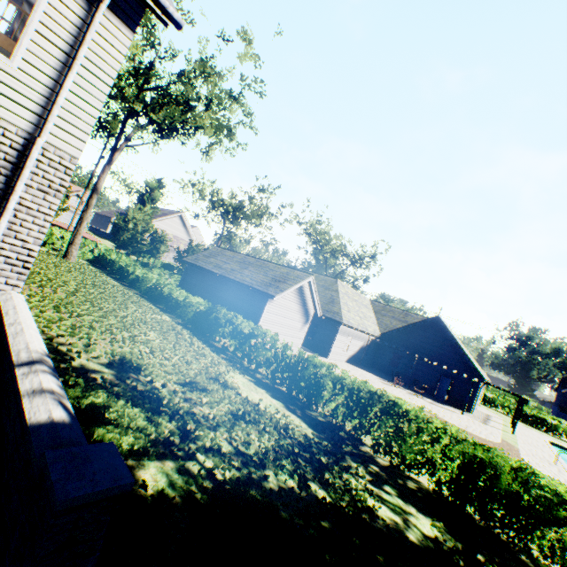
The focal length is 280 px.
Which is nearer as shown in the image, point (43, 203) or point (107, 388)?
point (107, 388)

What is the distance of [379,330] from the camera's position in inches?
1320

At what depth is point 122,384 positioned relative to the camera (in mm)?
5266

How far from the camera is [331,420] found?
9750 millimetres

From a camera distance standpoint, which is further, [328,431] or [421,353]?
[421,353]

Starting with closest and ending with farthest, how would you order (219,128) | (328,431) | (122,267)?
1. (328,431)
2. (219,128)
3. (122,267)

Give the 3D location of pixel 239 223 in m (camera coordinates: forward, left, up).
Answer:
(32.59, 5.04, 6.88)

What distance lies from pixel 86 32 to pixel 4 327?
16.5ft

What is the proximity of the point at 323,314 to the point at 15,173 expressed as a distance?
23.3 metres

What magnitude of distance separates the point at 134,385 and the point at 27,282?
21.0 ft

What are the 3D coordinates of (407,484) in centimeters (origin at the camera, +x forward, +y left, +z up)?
(785, -345, -556)

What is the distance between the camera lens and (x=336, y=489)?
5840 millimetres

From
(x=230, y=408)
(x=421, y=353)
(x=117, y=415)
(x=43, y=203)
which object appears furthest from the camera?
(x=421, y=353)

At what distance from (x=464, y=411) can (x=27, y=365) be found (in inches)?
1263

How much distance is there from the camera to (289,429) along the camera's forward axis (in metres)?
7.68

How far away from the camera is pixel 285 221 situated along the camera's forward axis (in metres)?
37.2

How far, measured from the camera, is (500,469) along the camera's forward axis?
694cm

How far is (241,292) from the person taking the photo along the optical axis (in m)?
19.1

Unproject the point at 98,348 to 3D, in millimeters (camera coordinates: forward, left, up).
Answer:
(6293, 4100, -1445)

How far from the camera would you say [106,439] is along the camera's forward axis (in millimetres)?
3545

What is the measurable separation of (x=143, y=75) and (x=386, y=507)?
28124 mm

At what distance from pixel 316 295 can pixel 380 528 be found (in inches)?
601

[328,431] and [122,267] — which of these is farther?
[122,267]
